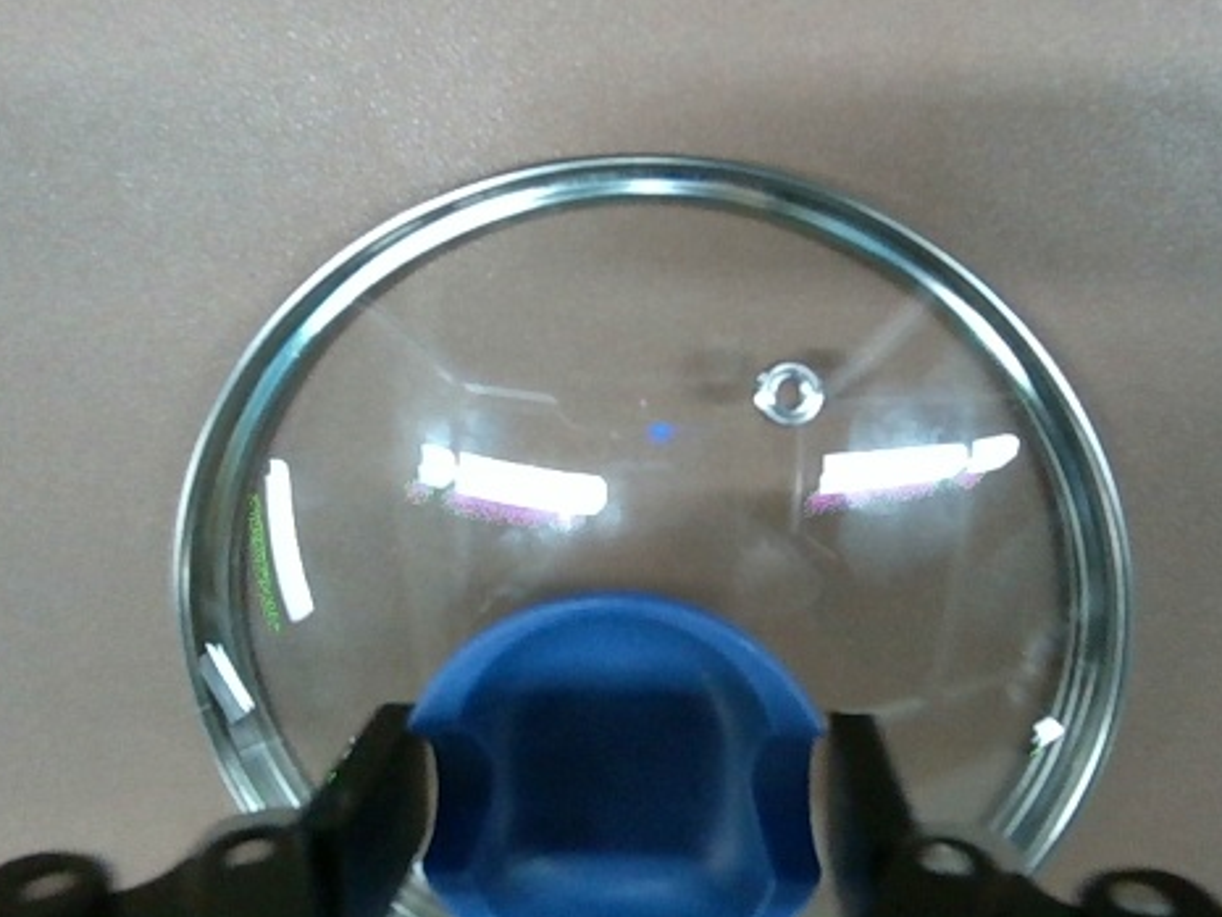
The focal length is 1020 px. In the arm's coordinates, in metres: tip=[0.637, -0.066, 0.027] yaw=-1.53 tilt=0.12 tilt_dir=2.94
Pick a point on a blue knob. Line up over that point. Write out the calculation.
Blue knob: at (613, 818)
Where the gripper would land: (624, 795)
Offset right in the image ≈ 0.000 m
Offset up in the image ≈ 0.010 m (as if seen from straight overhead; perspective puts the point's pixel below the landing spot)
Image right, in the arm's axes = (cos(yaw), sin(yaw)) = (cos(-1.53), sin(-1.53)) = (0.041, -0.999)
Image up, in the arm's axes = (-sin(yaw), cos(yaw)) = (0.999, 0.041)
Move = offset right × image right + offset up × image up = 0.000 × (0.041, -0.999) + 0.010 × (0.999, 0.041) = (0.010, 0.000) m
Target = tip + move = (0.637, -0.066) + (0.010, 0.000) = (0.647, -0.066) m
Length of the move = √(0.010² + 0.000²) = 0.010 m
Lined up to begin with (within 0.02 m)? 0.010 < 0.02, so yes
